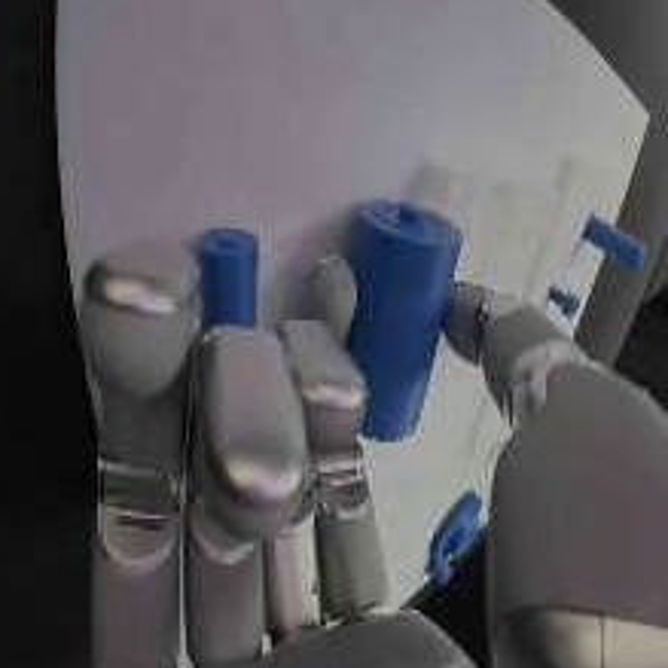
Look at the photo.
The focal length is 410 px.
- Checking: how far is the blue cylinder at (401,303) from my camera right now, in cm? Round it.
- 12 cm
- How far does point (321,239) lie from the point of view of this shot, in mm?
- 123 mm
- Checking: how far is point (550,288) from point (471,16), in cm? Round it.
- 16 cm
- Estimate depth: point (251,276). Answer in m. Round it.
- 0.09 m
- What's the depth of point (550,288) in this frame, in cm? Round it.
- 24 cm
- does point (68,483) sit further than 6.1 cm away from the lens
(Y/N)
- Y
